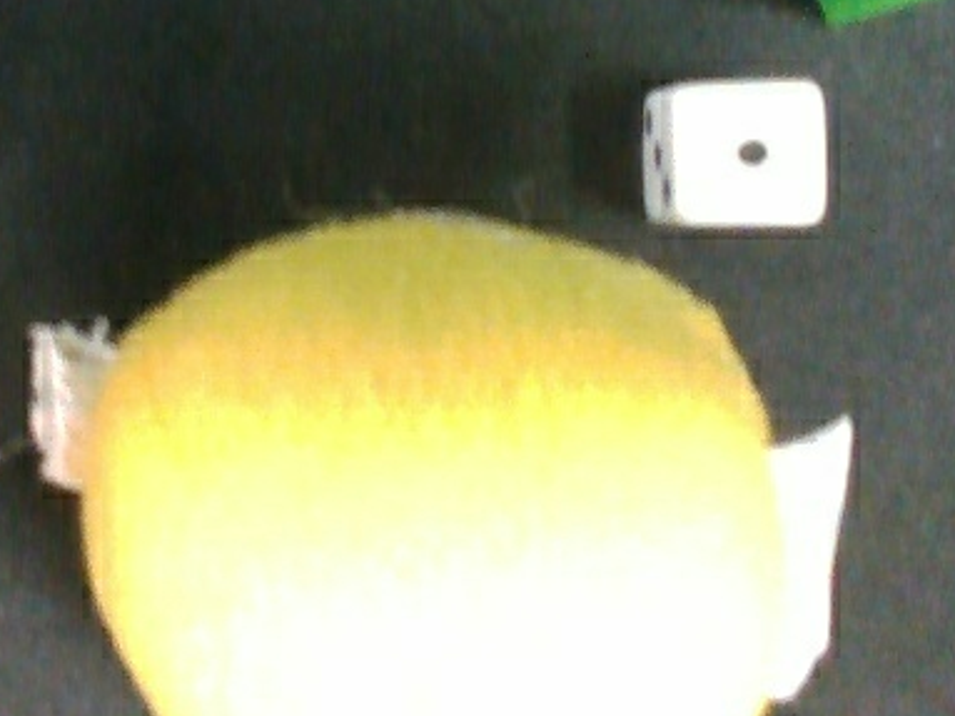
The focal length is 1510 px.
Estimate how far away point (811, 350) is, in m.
0.183
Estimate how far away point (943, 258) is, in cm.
18.2
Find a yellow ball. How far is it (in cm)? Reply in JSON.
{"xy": [442, 495], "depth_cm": 12.4}
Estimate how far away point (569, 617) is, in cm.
12.3
